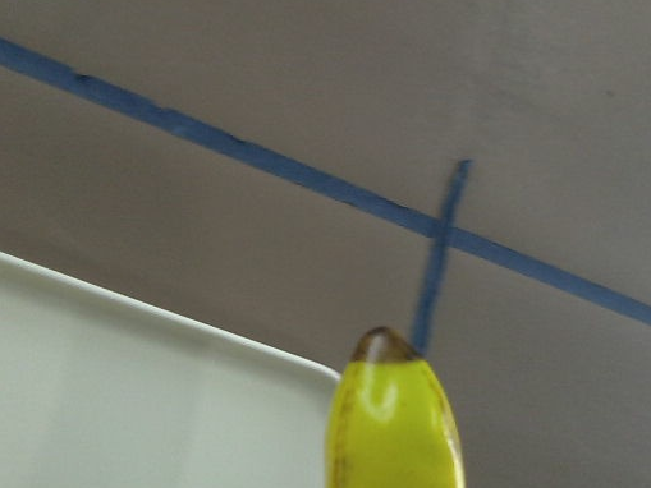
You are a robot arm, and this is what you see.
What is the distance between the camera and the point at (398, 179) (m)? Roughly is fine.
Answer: 0.28 metres.
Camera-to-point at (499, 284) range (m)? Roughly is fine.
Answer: 0.30 metres.
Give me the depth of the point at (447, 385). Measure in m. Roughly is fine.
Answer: 0.28 metres.
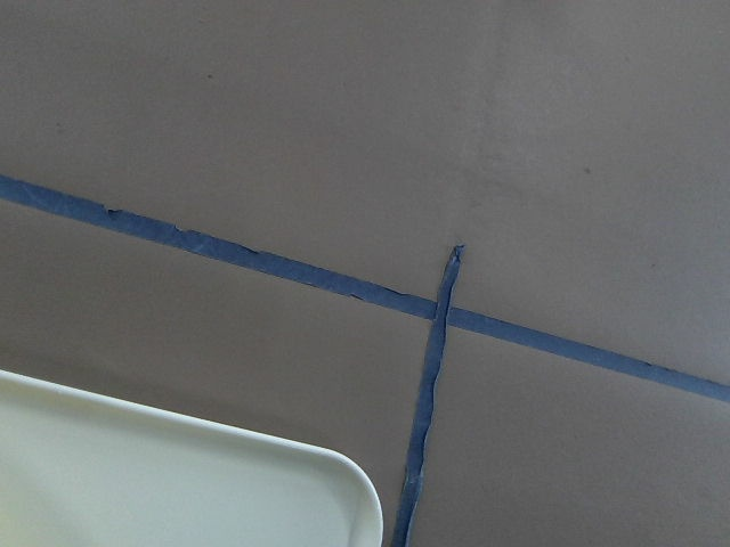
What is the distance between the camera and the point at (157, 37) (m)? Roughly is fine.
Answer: 0.25 metres.
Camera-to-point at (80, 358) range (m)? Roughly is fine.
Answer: 0.22 metres.
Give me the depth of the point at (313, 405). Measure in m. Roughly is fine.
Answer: 0.25 metres.
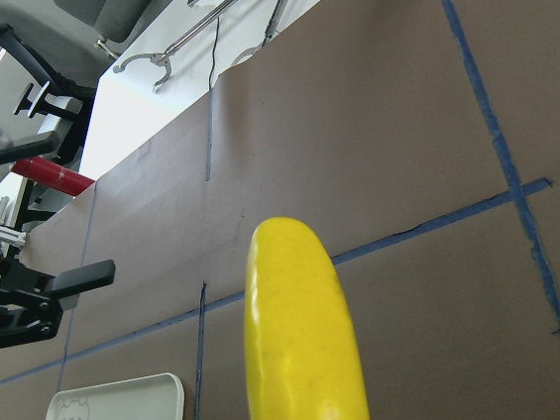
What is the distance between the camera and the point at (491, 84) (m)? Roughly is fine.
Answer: 0.43 metres.
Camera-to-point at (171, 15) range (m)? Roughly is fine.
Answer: 1.37 metres.
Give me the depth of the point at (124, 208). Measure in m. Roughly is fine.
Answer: 0.88 metres.
